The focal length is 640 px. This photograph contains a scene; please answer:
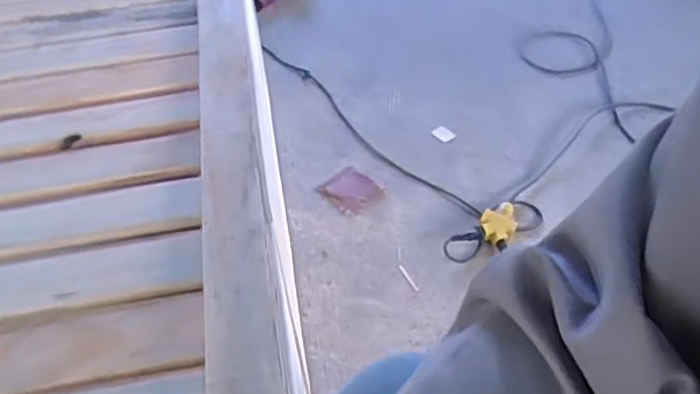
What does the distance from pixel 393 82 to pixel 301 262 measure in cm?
57.1

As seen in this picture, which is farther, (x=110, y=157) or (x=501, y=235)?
(x=501, y=235)

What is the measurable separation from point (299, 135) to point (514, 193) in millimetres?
489

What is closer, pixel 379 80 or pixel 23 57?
pixel 23 57

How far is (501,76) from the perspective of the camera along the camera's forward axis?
5.166 feet

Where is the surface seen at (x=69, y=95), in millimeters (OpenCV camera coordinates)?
(-352, -127, 800)

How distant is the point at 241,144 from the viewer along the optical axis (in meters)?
0.69

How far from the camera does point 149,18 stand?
2.931 feet

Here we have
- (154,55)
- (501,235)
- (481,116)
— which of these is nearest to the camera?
(154,55)

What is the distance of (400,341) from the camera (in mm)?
1142

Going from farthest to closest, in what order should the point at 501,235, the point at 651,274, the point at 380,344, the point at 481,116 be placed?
the point at 481,116 > the point at 501,235 > the point at 380,344 > the point at 651,274

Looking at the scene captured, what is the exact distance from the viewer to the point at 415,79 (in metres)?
1.60

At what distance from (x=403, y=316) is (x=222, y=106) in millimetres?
602

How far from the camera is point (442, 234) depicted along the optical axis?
128.8 cm

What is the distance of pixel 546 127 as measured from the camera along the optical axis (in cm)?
149.5

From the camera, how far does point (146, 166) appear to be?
27.54 inches

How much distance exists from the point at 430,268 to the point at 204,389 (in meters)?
0.79

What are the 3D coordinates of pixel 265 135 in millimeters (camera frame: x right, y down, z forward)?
(-187, -137, 1407)

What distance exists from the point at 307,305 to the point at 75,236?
0.60 m

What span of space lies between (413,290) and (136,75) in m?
0.66

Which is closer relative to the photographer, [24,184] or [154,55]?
[24,184]

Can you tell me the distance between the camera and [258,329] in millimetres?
533

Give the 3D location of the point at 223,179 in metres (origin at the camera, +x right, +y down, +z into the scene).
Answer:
(-0.131, -0.018, 0.662)
